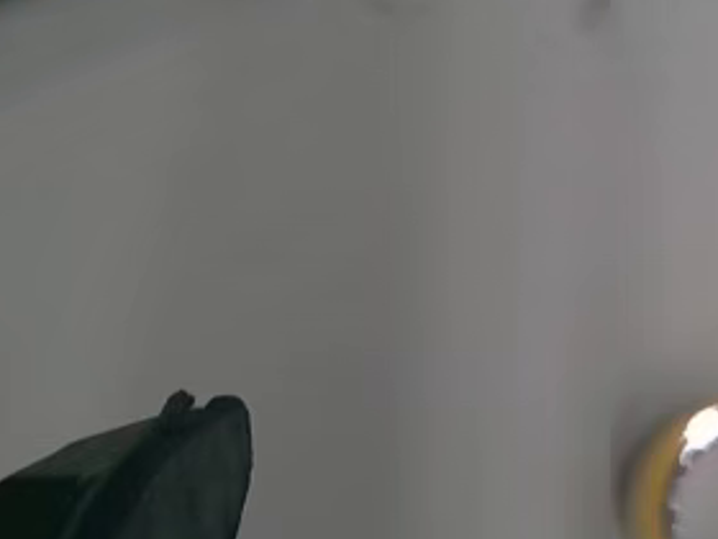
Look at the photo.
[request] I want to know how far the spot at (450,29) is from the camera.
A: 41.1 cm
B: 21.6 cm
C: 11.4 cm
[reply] B: 21.6 cm
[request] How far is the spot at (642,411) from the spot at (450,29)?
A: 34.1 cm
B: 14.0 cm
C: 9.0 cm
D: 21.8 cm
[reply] C: 9.0 cm
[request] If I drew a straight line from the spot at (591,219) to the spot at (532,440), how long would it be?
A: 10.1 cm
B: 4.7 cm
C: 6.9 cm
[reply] B: 4.7 cm
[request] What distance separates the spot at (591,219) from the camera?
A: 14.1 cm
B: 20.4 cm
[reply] B: 20.4 cm
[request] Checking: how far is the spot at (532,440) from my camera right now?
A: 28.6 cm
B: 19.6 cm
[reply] B: 19.6 cm
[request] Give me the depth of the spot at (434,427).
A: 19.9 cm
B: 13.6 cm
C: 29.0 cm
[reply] A: 19.9 cm
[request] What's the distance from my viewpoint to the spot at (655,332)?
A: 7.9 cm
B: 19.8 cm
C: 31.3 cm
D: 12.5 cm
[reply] B: 19.8 cm
